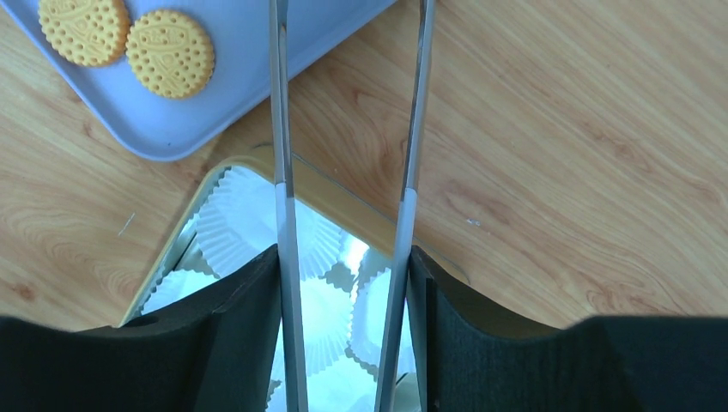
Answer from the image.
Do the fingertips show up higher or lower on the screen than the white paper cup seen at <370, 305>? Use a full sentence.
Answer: In the photo, the fingertips appear higher than the white paper cup seen at <370, 305>.
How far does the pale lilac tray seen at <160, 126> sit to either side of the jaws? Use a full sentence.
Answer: The side-to-side move that centers the gripper on the pale lilac tray seen at <160, 126> is 11.9 centimetres to the left.
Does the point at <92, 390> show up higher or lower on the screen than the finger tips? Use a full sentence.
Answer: In the frame, the point at <92, 390> appears lower than the finger tips.
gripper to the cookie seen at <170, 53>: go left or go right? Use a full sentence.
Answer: The cookie seen at <170, 53> lies to the gripper's left.
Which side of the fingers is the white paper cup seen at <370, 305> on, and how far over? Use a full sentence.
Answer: The lateral shift required before the jaws line up with the white paper cup seen at <370, 305> is 1.2 centimetres to the right.
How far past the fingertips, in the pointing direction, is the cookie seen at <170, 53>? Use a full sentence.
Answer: The gripper's remaining advance to be level with the cookie seen at <170, 53> is 11.8 centimetres.
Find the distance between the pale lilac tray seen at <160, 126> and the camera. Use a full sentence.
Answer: The pale lilac tray seen at <160, 126> lies at roughly 22.9 centimetres from the camera.
